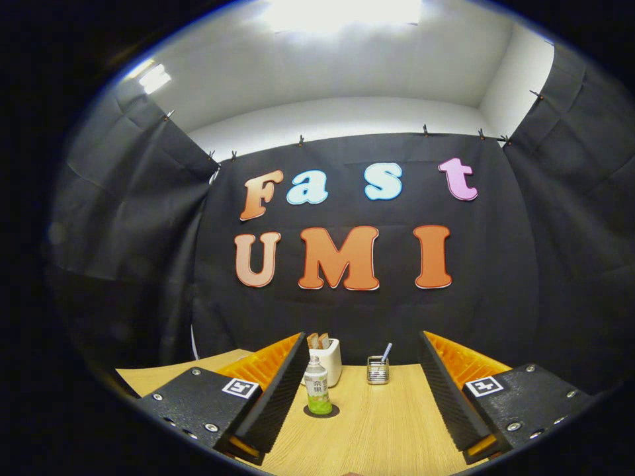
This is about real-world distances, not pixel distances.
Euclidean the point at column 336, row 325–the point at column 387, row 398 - 42.9 centimetres.
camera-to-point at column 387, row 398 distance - 36.8 centimetres.
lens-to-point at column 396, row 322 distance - 71.5 centimetres.
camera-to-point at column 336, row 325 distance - 78.5 centimetres.
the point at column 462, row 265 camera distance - 70.4 centimetres.
